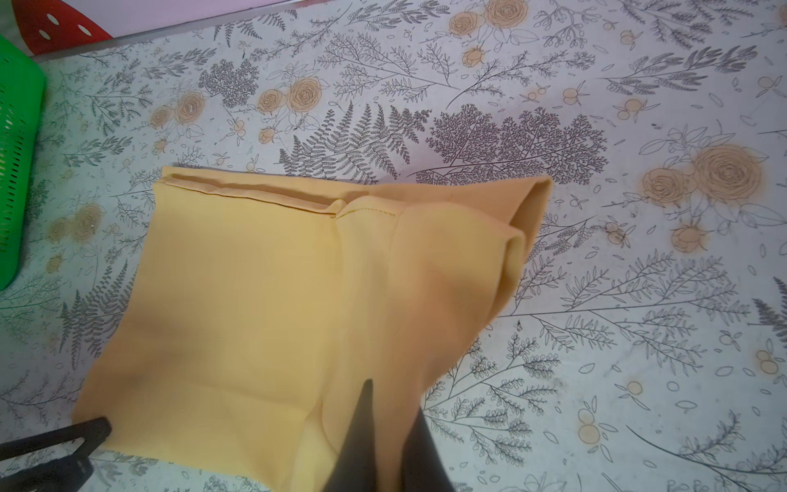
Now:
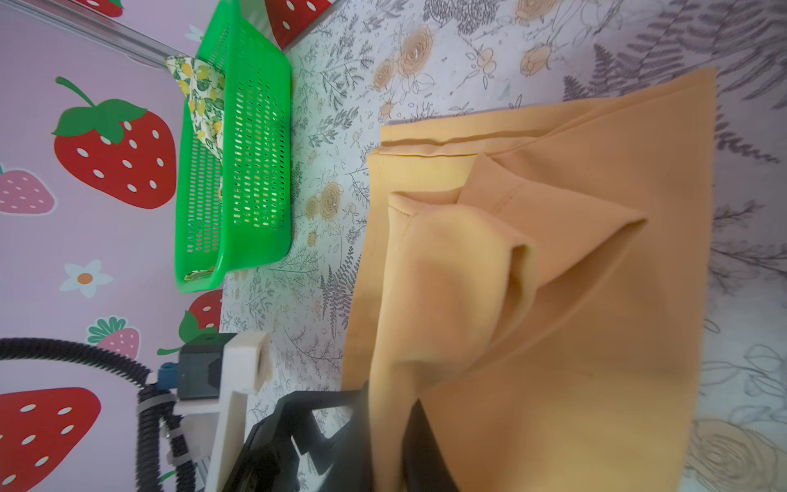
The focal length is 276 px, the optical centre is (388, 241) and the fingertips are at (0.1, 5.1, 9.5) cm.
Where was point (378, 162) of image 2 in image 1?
[164, 191]
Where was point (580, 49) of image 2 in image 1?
[287, 136]
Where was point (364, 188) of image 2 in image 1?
[131, 210]
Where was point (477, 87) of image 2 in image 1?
[232, 144]
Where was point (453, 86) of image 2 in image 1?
[217, 139]
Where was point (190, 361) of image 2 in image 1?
out of view
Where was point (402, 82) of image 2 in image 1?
[177, 126]
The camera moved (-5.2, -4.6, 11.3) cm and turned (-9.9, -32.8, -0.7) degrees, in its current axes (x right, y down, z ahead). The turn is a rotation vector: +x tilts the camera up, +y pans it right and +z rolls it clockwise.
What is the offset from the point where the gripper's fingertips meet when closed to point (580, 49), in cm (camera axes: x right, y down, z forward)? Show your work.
Same point in image 1: (287, 136)
Lens distortion: small
Corrected for the turn = (287, 136) rotated by (9.9, 32.8, 0.7) degrees = (451, 81)
Parallax in x = 451 − 580 = -129 px
Pixels from centre = 451 − 388 = 63 px
Depth = (focal length × move right − pixels from centre × move ahead) ÷ parallax = (276 × (-5.2) − 63 × 11.3) ÷ (-129) = (-1435.2 − 711.9) ÷ (-129) = -2147.1 ÷ (-129) = 16.6 cm
Right of the camera ≈ 11.6 cm
Down from the camera ≈ -10.7 cm
Offset = (right, down, depth) − fingertips = (11.6, -10.7, 16.6) − (0.1, 5.1, 9.5) = (11.5, -15.8, 7.1) cm
Between the fingers? no
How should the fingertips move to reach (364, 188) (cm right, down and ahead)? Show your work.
Same point in image 1: (131, 210)
Lens distortion: small
Corrected for the turn = (131, 210) rotated by (9.9, 32.8, 0.7) degrees = (336, 172)
Parallax in x = 336 − 364 = -28 px
Pixels from centre = 336 − 388 = -52 px
Depth = (focal length × move right − pixels from centre × move ahead) ÷ parallax = (276 × (-5.2) − (-52) × 11.3) ÷ (-28) = (-1435.2 − (-587.6)) ÷ (-28) = -847.6 ÷ (-28) = 30.3 cm
Right of the camera ≈ -2.7 cm
Down from the camera ≈ -5.5 cm
Offset = (right, down, depth) − fingertips = (-2.7, -5.5, 30.3) − (0.1, 5.1, 9.5) = (-2.8, -10.6, 20.8) cm
Between the fingers? no
